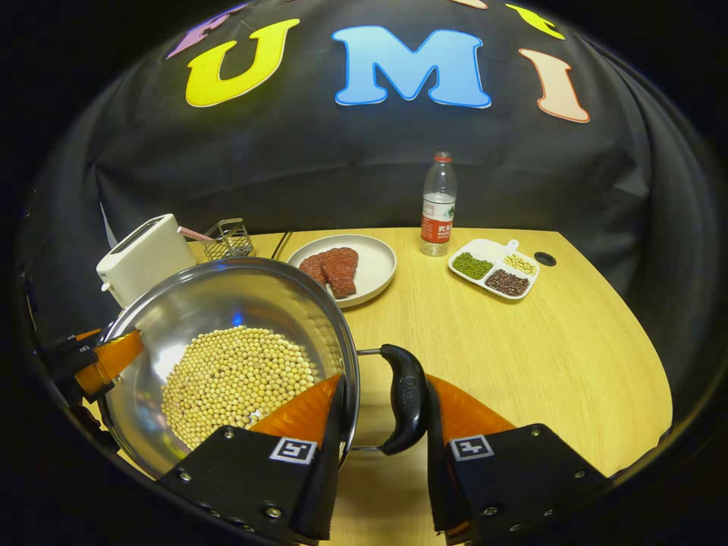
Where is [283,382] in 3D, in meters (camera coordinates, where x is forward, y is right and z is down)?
(0.182, -0.071, 0.106)

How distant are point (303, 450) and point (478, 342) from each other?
0.304 metres

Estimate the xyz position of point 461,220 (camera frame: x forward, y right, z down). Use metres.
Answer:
(0.563, 0.243, -0.152)

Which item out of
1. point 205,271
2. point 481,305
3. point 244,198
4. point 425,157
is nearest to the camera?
point 205,271

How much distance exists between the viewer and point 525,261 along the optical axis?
415 mm

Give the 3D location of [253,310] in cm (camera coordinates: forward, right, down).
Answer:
(22.8, -11.3, 4.2)

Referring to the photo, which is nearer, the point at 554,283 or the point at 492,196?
the point at 554,283

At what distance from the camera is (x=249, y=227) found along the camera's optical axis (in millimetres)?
628

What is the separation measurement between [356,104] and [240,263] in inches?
18.50

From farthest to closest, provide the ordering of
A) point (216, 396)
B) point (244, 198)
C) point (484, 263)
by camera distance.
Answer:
1. point (244, 198)
2. point (484, 263)
3. point (216, 396)

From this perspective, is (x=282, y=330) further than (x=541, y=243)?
No

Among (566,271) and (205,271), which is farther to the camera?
(566,271)

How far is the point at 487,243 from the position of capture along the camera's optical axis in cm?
47.4

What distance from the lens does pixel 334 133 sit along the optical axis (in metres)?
0.468

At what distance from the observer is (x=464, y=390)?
9.63 inches

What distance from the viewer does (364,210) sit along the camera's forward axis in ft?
1.919

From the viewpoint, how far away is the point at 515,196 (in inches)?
19.53

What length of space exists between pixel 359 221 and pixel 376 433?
52.3cm

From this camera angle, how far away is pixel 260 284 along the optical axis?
0.702ft

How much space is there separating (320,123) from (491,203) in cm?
46.4

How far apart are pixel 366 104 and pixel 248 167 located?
33.8cm

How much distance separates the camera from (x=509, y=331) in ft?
1.001

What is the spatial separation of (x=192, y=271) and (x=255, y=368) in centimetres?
13.1
